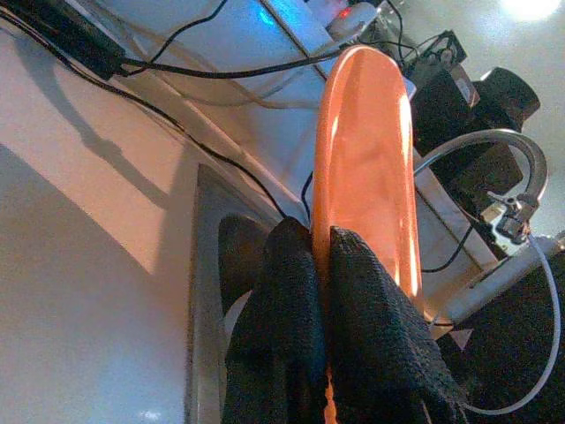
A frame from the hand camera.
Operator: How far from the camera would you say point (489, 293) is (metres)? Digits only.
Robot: 0.652
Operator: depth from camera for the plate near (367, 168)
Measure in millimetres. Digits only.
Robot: 174
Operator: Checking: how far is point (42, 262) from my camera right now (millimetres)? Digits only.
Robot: 189
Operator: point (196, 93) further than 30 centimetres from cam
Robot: Yes.
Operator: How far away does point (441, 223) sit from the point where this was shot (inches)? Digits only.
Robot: 28.0
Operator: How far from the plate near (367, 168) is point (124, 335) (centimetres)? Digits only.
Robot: 15.7
